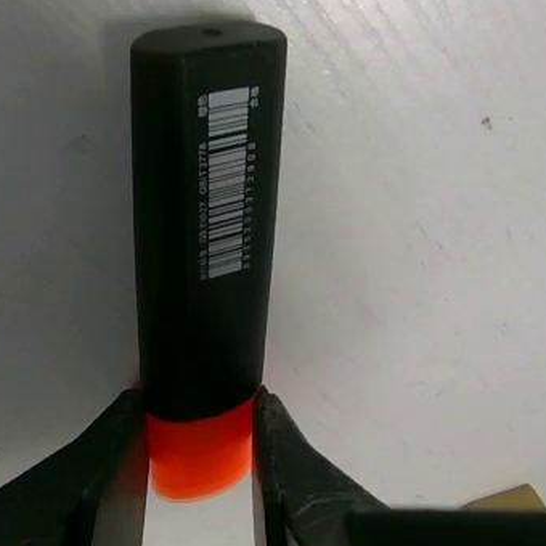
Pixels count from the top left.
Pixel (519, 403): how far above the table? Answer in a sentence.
It's 0.0 inches up.
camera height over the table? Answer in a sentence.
It's 4.2 inches up.
